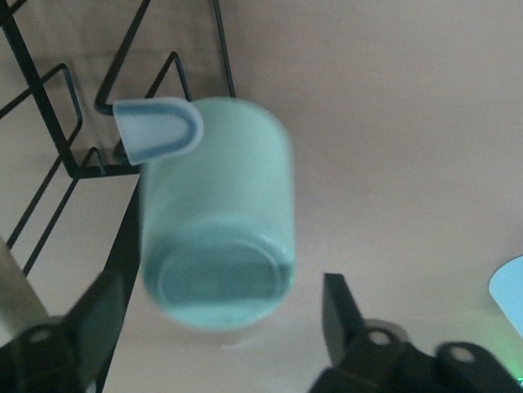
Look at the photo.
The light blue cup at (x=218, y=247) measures 63 mm across.
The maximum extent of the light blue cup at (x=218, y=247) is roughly 108 mm.
